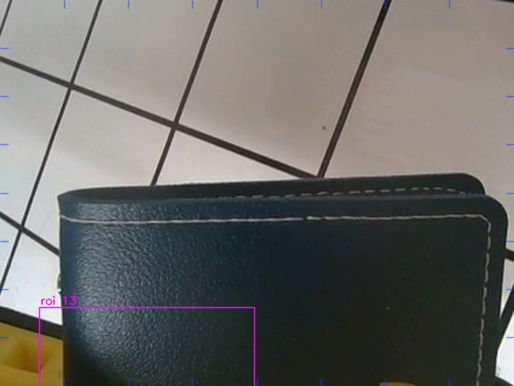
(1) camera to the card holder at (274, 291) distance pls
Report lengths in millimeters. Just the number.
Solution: 87
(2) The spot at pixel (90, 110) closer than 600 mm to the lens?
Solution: yes
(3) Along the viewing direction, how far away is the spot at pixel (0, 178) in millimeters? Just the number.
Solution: 394
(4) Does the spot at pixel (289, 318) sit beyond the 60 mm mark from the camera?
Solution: yes
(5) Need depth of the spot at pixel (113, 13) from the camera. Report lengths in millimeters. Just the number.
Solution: 354
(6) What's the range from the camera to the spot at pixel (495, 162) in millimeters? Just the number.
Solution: 208
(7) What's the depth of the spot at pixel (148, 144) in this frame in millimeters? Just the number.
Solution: 318
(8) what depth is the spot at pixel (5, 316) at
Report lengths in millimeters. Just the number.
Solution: 122
